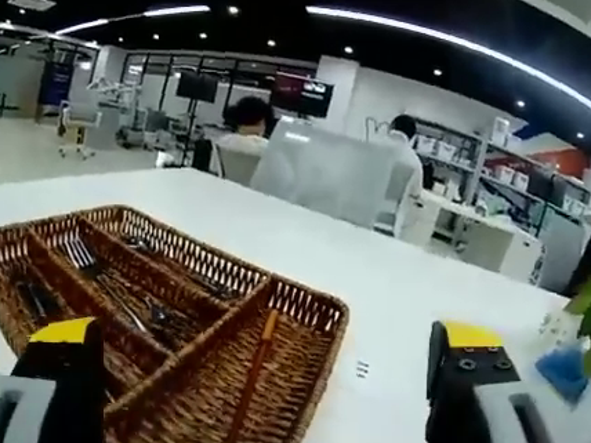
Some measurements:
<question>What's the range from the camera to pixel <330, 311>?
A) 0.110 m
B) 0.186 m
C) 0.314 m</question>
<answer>C)</answer>
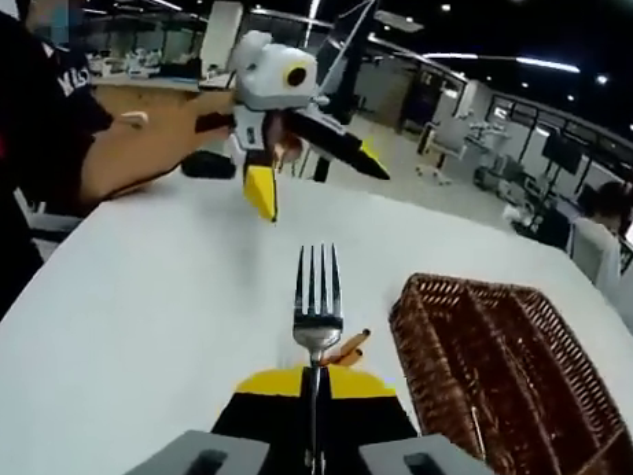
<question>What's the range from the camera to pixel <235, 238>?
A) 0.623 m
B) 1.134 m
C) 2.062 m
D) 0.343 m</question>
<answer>D)</answer>
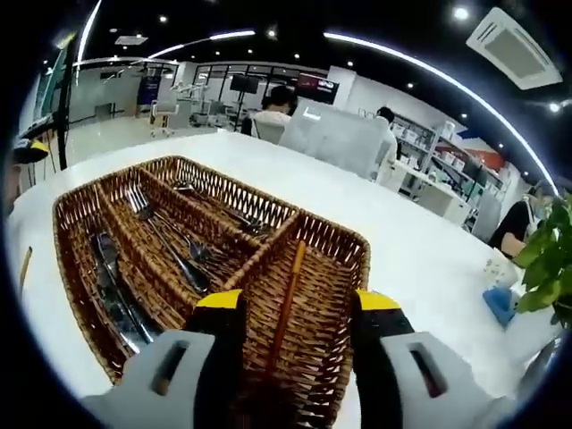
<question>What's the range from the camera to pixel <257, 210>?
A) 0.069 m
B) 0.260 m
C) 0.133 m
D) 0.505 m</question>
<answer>B)</answer>
